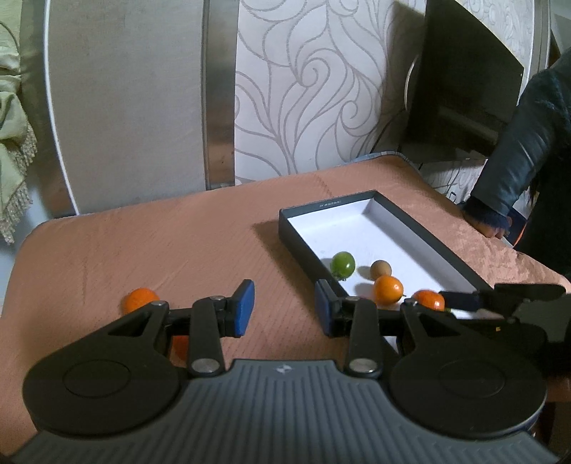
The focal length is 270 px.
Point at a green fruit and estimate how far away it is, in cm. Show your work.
Location: (342, 266)
Opposite edges: (334, 254), (350, 275)
Size in pixels = √((350 - 334)² + (275 - 254)²) = 26 px
Actual size ≈ 3.0 cm
Depth = focal length × actual size / size in pixels = 270 × 3.0 / 26 = 31.2 cm
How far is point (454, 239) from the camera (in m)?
0.395
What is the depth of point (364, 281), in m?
0.306
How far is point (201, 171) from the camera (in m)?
0.492
